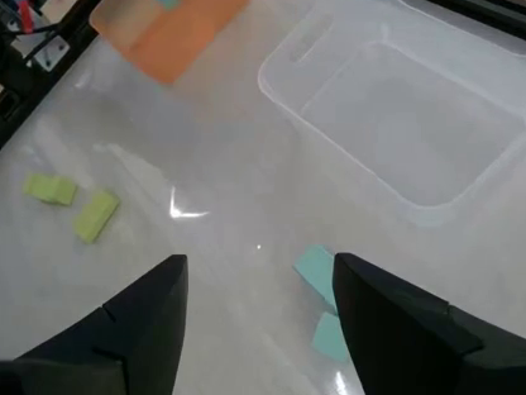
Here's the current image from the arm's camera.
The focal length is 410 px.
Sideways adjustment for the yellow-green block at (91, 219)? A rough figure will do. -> 17 cm left to line up with the yellow-green block at (91, 219).
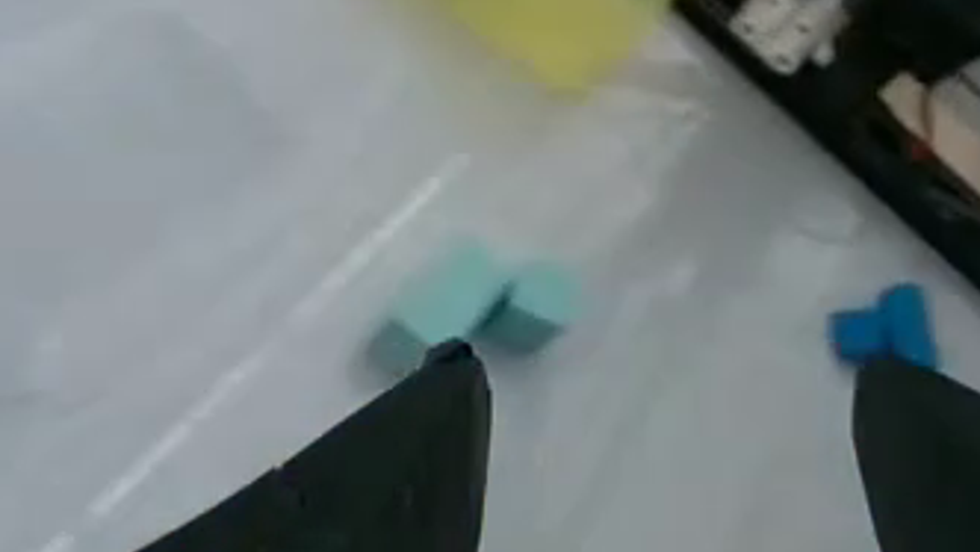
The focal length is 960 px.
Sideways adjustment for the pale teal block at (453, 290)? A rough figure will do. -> 7 cm left to line up with the pale teal block at (453, 290).
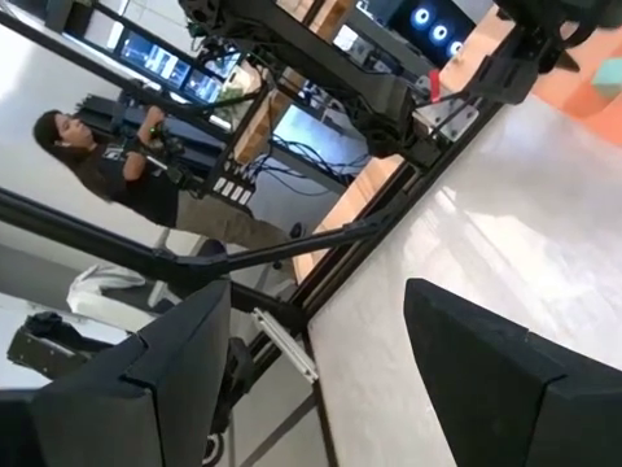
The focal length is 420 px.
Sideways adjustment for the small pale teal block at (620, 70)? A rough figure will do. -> 30 cm right to line up with the small pale teal block at (620, 70).
